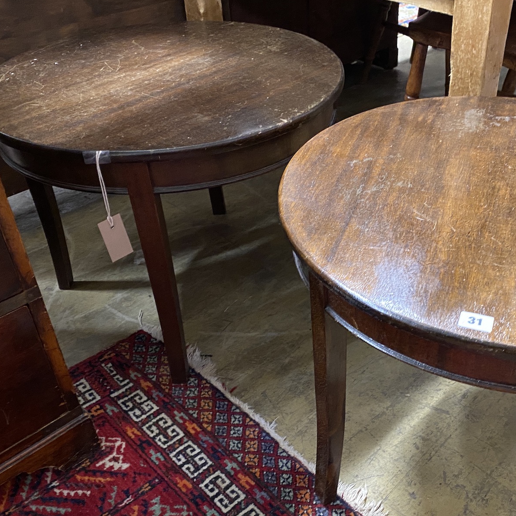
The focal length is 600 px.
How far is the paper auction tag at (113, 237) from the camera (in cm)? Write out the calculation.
Edges: (110, 217), (125, 255)
Actual size ≈ 8.7 cm
Size in the image = sqrt((125 - 110)^2 + (255 - 217)^2) = 41 px
Depth = focal length * actual size / size in the image = 600 * 8.7 / 41 = 127.3 cm
